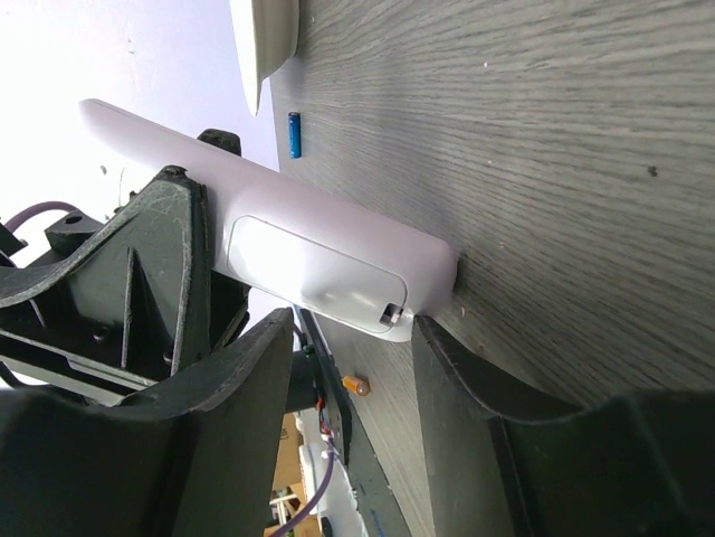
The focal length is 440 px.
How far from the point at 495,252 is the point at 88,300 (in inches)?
5.87

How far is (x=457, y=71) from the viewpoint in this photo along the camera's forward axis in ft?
0.428

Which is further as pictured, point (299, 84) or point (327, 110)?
point (299, 84)

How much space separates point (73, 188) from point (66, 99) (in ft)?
0.391

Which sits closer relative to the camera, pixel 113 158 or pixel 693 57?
pixel 693 57

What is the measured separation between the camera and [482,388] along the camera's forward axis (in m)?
0.082

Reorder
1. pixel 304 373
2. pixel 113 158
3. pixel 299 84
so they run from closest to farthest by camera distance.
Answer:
pixel 113 158
pixel 299 84
pixel 304 373

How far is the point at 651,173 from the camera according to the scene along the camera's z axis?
0.074m

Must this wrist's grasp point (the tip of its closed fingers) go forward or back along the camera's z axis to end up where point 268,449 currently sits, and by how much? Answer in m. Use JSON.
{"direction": "back", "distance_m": 0.040}

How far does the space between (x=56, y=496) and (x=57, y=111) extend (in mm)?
683

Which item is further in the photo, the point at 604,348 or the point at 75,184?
the point at 75,184

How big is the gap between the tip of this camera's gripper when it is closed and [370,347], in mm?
136

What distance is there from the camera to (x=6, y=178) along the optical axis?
0.582 m

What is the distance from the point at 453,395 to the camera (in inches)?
3.31

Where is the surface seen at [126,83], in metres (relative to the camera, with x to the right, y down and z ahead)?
(-0.309, -0.245, 0.575)

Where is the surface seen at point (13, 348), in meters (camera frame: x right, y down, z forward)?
(-0.140, 0.032, 0.175)

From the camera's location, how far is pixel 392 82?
0.180m

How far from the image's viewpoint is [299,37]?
1.115 feet

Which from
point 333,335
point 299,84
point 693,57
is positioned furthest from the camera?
point 333,335

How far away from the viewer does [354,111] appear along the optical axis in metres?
0.236

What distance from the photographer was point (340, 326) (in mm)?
365

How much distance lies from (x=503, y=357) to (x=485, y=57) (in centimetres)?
8.5

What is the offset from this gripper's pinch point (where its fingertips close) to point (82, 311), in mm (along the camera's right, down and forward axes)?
(-106, -1, 20)

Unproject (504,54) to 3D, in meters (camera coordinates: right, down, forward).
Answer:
(0.036, -0.053, 0.108)

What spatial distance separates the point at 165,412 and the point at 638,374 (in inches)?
3.34

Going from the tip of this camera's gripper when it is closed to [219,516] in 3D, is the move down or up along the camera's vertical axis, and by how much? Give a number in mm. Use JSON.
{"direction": "down", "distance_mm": 26}

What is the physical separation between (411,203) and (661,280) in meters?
0.112
